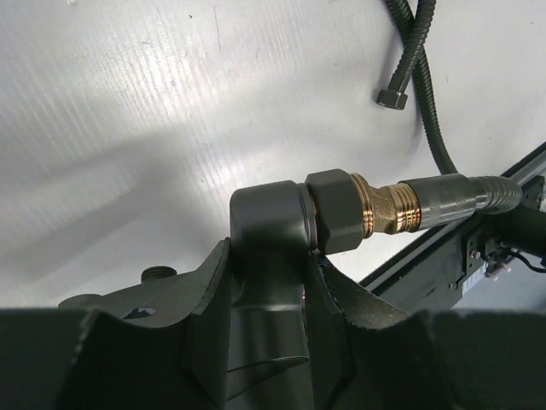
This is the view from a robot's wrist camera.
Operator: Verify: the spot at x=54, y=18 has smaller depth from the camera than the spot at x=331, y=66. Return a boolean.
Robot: true
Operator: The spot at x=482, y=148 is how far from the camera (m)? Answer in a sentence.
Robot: The camera sees the spot at x=482, y=148 at a depth of 0.414m.
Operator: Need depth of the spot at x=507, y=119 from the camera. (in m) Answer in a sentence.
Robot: The camera is separated from the spot at x=507, y=119 by 0.421m.
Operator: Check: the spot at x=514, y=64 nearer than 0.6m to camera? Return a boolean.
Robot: true
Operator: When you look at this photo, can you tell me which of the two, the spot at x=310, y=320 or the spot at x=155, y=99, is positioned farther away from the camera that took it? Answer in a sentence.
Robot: Between the spot at x=310, y=320 and the spot at x=155, y=99, the more distant from the lens is the spot at x=155, y=99.
